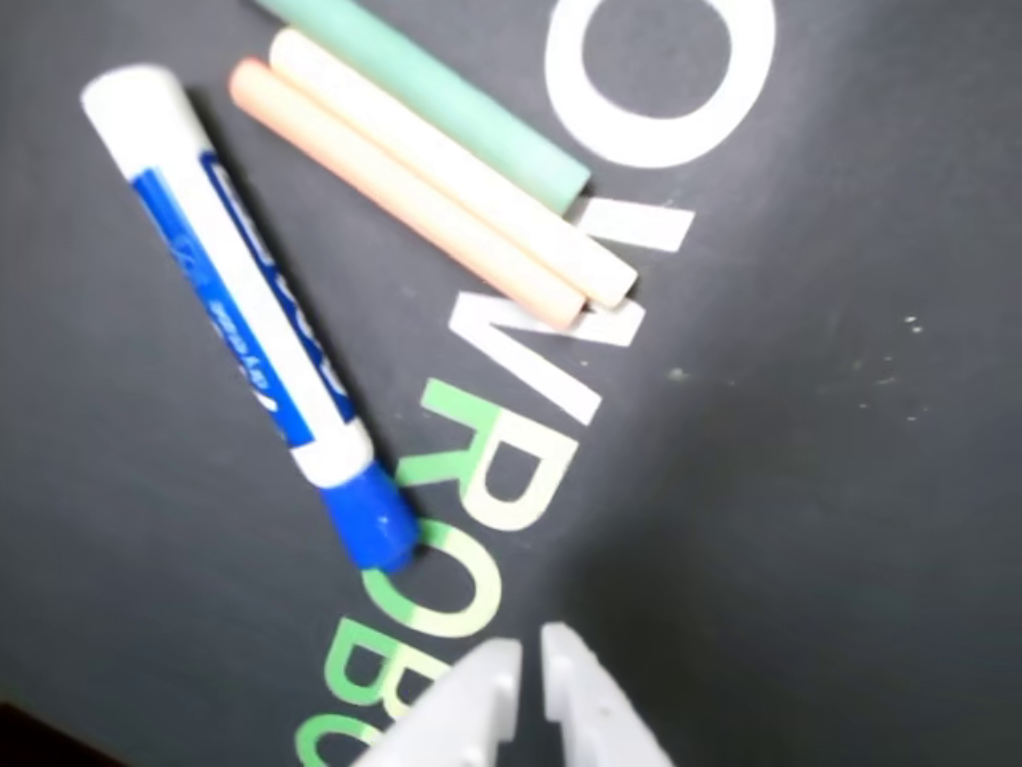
Operator: Hey, how wide's the blue marker?
Robot: 1.7 cm
Operator: Please tell me how long the blue marker is.
a) 6.8 cm b) 11.8 cm c) 3.9 cm
Robot: b
